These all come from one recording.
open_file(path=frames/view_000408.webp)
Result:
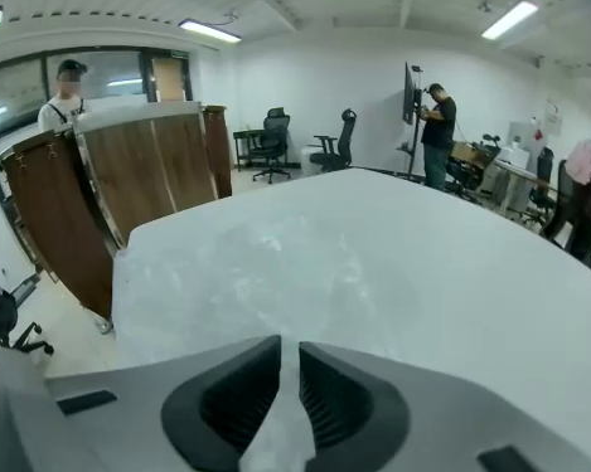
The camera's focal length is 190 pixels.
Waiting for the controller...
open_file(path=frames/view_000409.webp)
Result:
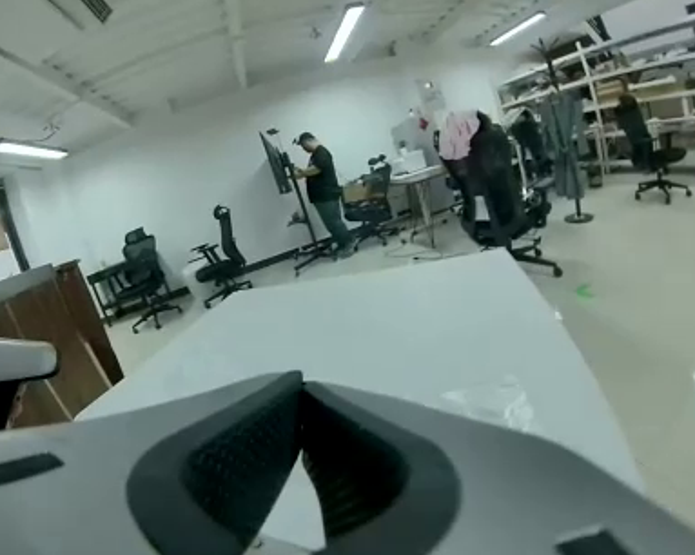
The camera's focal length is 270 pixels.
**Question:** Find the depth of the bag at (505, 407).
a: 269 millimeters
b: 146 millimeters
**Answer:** a

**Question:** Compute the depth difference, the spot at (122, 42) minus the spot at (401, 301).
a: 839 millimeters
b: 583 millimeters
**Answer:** a

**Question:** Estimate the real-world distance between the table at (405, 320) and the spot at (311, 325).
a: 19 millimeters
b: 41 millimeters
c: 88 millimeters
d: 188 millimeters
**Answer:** d

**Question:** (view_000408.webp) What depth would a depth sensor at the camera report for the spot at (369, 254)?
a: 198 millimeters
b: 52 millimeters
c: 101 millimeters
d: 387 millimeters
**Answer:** a

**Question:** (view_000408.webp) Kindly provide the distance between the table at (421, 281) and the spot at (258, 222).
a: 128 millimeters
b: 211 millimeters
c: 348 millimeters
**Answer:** b

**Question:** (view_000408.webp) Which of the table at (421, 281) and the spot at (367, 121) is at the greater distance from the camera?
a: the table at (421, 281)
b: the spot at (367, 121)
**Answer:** b

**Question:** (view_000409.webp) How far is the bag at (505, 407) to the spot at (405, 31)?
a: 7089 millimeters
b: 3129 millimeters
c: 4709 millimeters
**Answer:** c

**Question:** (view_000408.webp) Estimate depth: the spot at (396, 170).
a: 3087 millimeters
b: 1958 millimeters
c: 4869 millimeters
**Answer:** a

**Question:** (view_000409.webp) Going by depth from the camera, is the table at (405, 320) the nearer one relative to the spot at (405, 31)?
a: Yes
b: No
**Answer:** a

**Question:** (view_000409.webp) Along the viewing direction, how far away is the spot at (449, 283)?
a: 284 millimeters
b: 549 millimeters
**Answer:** b

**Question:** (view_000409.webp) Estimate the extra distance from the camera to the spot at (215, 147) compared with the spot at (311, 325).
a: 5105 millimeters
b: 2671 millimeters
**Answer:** b

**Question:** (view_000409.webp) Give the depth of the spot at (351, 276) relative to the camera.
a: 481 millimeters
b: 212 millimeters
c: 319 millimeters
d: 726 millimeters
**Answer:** d

